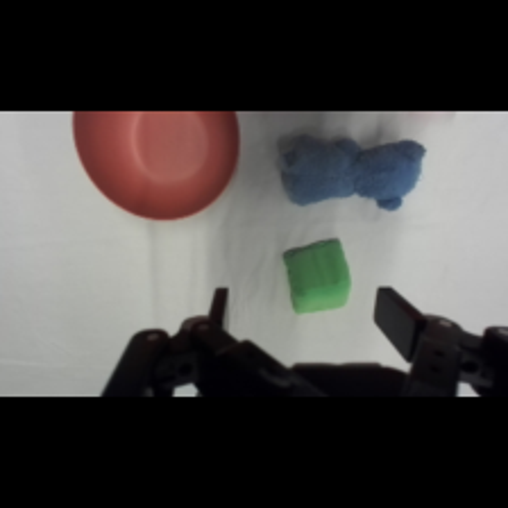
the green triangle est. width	8 centimeters
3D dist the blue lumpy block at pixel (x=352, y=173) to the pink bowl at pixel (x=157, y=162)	24 centimeters
